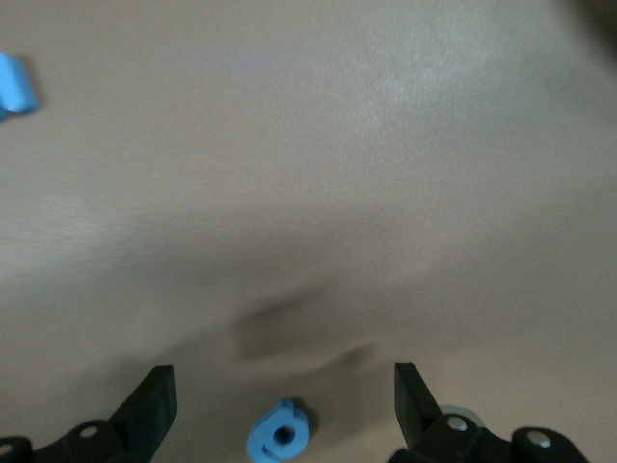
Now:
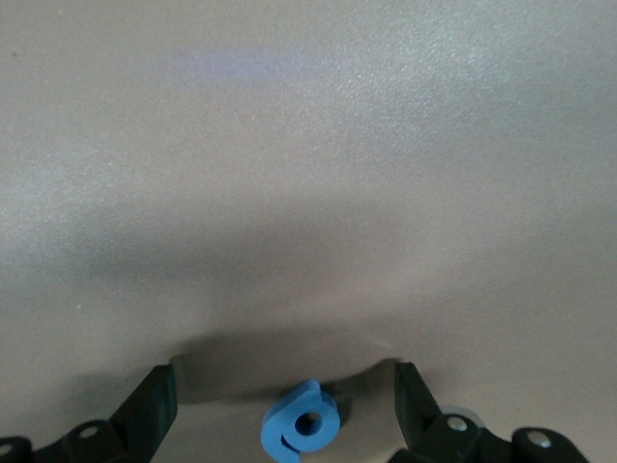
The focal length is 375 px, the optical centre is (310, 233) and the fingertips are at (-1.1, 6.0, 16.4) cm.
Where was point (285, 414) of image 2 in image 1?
[265, 428]
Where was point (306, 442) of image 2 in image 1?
[283, 450]
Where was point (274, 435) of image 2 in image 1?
[257, 445]
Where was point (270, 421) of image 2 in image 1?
[253, 433]
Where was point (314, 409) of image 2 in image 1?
[288, 423]
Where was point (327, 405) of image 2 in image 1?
[299, 420]
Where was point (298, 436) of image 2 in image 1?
[276, 446]
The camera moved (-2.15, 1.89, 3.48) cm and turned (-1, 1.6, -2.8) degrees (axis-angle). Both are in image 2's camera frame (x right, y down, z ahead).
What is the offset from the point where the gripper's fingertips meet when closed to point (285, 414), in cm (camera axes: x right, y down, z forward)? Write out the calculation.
In image 1: (265, 428)
Lens distortion: small
Without the rotation = (265, 428) rotated by (1, -1.6, 2.8) degrees = (246, 418)
Disparity in x = 246 - 285 = -39 px
Pixels from centre = 246 - 310 = -64 px
Depth = (focal length * move right - pixels from centre * move ahead) / disparity = (375 * (-2.15) - (-64) * 3.48) / (-39) = (-806.25 - (-222.72)) / (-39) = -583.53 / (-39) = 15.0 cm
Right of the camera = (x - centre x) * depth / focal length = (285 - 310) * 15.0 / 375 = -1.0 cm
Down from the camera = (y - centre y) * depth / focal length = (414 - 233) * 15.0 / 375 = 7.2 cm
From the fingertips = (right, down, depth) - fingertips = (-1.0, 7.2, 15.0) - (-1.1, 6.0, 16.4) = (0.1, 1.2, -1.4) cm
Between the fingers? maybe
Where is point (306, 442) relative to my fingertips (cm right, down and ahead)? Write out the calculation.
In image 1: (283, 450)
Lens distortion: small
Without the rotation = (283, 450) rotated by (1, -1.6, 2.8) degrees = (262, 440)
Disparity in x = 262 - 306 = -44 px
Pixels from centre = 262 - 310 = -48 px
Depth = (focal length * move right - pixels from centre * move ahead) / disparity = (375 * (-2.15) - (-48) * 3.48) / (-44) = (-806.25 - (-167.04)) / (-44) = -639.21 / (-44) = 14.5 cm
Right of the camera = (x - centre x) * depth / focal length = (306 - 310) * 14.5 / 375 = -0.2 cm
Down from the camera = (y - centre y) * depth / focal length = (442 - 233) * 14.5 / 375 = 8.1 cm
From the fingertips = (right, down, depth) - fingertips = (-0.2, 8.1, 14.5) - (-1.1, 6.0, 16.4) = (0.9, 2.1, -1.9) cm
Between the fingers? no
